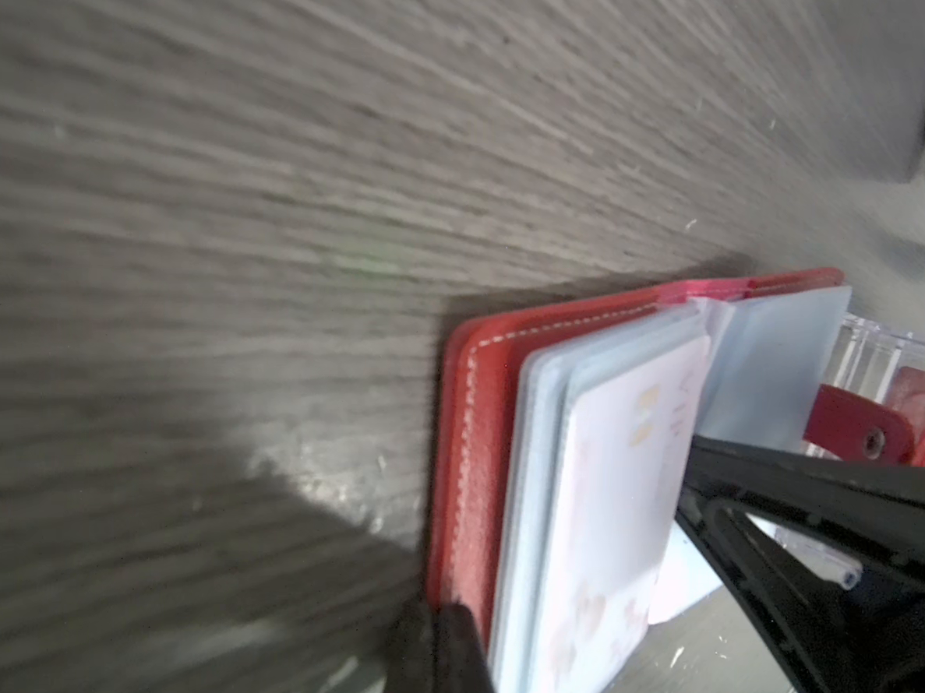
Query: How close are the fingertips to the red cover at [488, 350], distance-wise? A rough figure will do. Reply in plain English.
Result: Close to 5 centimetres.
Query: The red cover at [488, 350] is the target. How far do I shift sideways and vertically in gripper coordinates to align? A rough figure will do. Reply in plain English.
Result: The gripper should go 1 centimetre to the right and 5 centimetres up.
